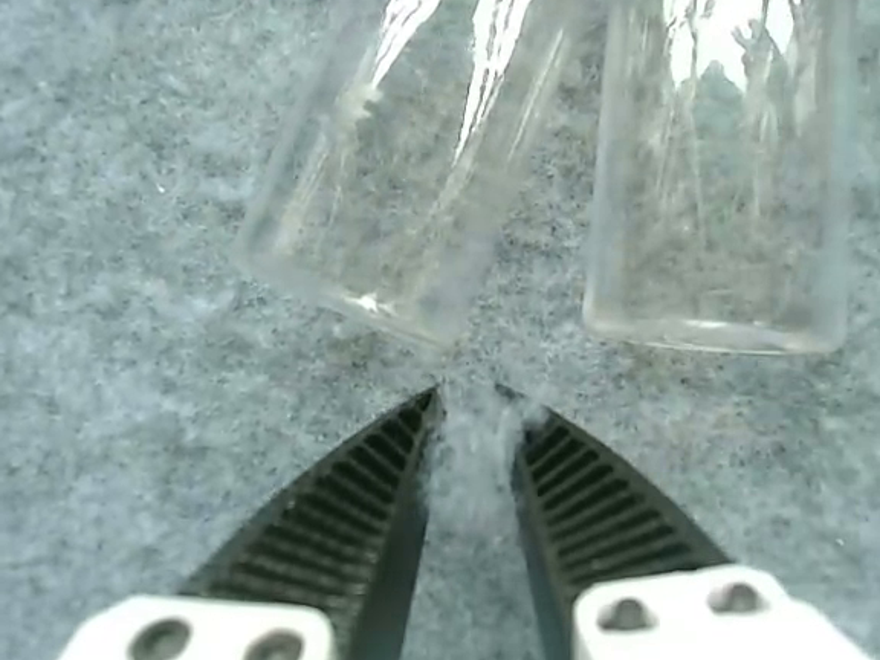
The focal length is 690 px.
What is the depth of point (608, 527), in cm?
9.4
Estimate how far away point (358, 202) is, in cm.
14.3
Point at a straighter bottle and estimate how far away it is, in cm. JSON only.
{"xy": [727, 165], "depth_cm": 13.6}
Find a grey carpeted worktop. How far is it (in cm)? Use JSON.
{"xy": [136, 317], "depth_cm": 14.5}
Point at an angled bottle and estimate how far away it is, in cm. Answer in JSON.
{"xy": [382, 165], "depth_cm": 14.3}
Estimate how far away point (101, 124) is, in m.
0.150
